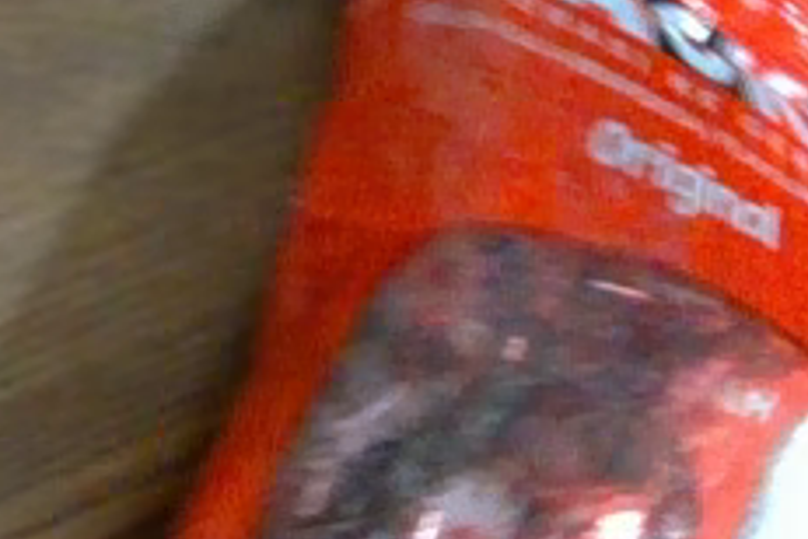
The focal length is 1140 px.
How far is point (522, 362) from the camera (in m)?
0.14
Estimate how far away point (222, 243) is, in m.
0.16
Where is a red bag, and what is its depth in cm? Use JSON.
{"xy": [648, 138], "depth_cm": 15.3}
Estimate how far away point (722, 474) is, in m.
0.15
